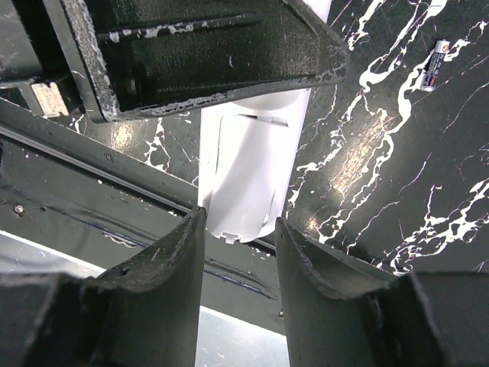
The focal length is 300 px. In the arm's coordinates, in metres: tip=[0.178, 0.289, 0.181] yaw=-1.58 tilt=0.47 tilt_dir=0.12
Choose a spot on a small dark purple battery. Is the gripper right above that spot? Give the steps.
Small dark purple battery: pixel (442, 47)
Spot straight below the gripper: (243, 225)
Offset right in the picture ≈ 0.160 m
Offset up in the picture ≈ 0.084 m
Picture right, in the arm's axes = (cos(yaw), sin(yaw)) = (cos(-1.58), sin(-1.58)) = (-0.009, -1.000)
Picture up, in the arm's axes = (-sin(yaw), cos(yaw)) = (1.000, -0.009)
Move = offset right * picture right + offset up * picture up = 0.160 * (-0.009, -1.000) + 0.084 * (1.000, -0.009) = (0.083, -0.161) m
Target = tip + move = (0.178, 0.289) + (0.083, -0.161) = (0.261, 0.128) m
Distance to move = sqrt(0.083^2 + (-0.161)^2) = 0.181 m
Lined up (within 0.02 m)? 0.181 >= 0.02, so no
